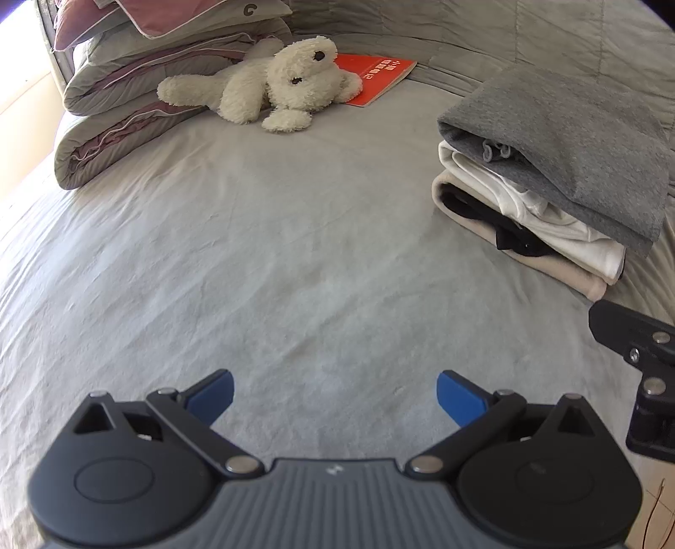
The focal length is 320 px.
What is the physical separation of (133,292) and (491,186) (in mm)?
345

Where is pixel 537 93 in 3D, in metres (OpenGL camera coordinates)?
(0.178, 0.178, -0.191)

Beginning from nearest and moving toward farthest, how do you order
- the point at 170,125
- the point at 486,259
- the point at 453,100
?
the point at 486,259 → the point at 453,100 → the point at 170,125

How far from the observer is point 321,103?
1.315 feet

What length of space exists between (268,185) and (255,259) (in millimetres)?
106

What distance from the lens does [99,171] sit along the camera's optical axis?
470 millimetres

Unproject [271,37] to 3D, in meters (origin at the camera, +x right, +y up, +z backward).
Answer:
(-0.140, 0.565, -0.503)

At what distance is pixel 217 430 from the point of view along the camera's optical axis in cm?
19.0

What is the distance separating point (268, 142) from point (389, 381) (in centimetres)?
34.2

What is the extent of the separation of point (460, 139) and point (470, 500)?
233mm

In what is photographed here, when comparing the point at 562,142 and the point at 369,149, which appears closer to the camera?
the point at 562,142

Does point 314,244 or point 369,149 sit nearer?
point 314,244

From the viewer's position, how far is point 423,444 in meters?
0.172

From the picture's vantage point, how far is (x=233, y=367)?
0.711 feet

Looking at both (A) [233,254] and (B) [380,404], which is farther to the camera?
(A) [233,254]

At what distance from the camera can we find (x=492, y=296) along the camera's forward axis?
22.3 centimetres

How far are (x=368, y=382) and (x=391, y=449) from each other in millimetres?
47

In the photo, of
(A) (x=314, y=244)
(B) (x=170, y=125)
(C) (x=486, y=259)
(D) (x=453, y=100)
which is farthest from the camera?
(B) (x=170, y=125)

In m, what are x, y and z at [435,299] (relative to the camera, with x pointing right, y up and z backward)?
(0.075, -0.002, -0.228)

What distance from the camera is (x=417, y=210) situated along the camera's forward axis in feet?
0.922

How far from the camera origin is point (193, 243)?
29.9 cm

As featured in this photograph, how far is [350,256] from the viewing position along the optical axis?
26.1cm
